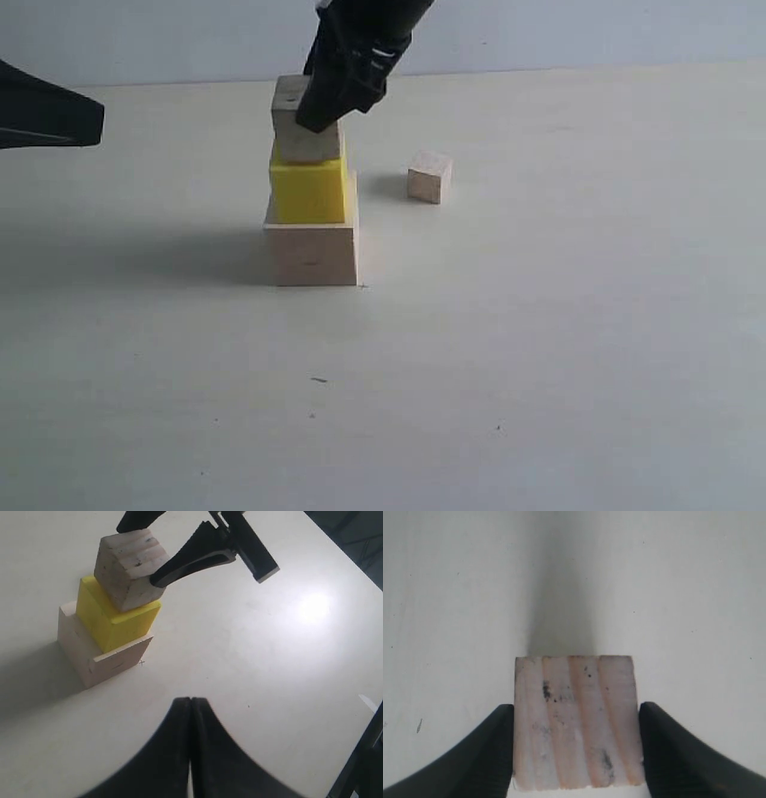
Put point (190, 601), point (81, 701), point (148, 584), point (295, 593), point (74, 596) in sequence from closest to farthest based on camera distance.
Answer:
point (148, 584) < point (81, 701) < point (74, 596) < point (190, 601) < point (295, 593)

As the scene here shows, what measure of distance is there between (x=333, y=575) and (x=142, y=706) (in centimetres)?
60.3

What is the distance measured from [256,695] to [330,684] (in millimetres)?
172

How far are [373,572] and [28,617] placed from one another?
7.253 ft

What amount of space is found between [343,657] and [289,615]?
136 millimetres

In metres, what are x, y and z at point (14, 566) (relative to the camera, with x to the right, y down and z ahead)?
(-0.246, -0.104, 0.417)

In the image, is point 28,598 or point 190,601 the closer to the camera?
point 28,598

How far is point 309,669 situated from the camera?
0.54 m

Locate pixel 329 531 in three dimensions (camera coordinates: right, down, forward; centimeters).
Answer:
(101.6, -80.5, 218.5)

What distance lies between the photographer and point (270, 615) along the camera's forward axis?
0.58 meters

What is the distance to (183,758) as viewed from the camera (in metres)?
0.08

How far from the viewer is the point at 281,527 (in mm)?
762

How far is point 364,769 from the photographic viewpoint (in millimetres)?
474

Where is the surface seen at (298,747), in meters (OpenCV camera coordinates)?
(0.163, 0.161, 0.449)

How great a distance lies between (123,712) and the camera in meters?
0.37

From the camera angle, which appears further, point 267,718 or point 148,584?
point 267,718

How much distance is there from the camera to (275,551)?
0.69 m

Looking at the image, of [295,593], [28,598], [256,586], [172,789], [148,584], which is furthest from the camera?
[295,593]

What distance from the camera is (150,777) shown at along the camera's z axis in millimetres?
65

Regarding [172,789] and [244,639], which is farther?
[244,639]

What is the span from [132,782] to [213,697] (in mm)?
380

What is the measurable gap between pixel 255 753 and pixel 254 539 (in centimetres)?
31.2

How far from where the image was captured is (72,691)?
0.36 m
